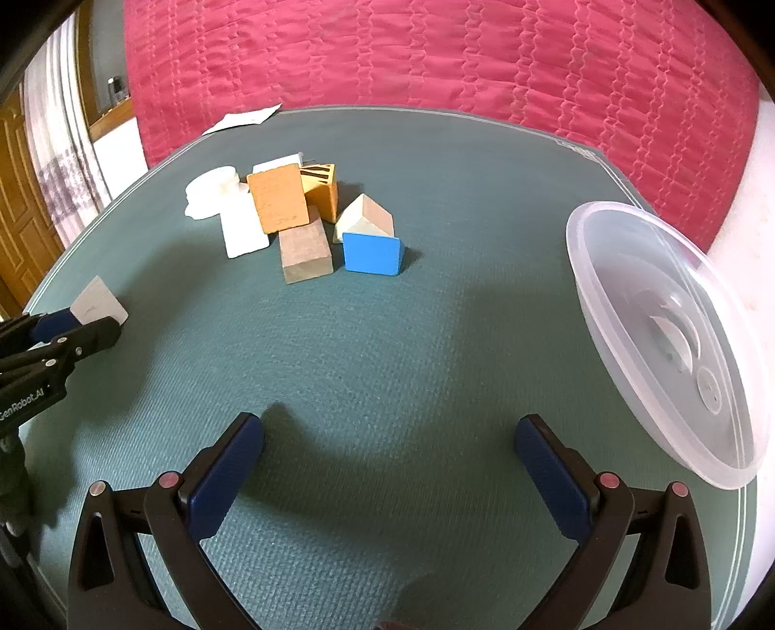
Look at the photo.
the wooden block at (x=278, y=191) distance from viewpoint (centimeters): 14.8
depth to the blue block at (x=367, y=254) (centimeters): 15.5
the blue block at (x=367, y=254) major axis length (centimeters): 3.1
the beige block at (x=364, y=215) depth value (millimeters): 169
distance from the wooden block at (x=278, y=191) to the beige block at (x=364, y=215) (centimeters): 5.3
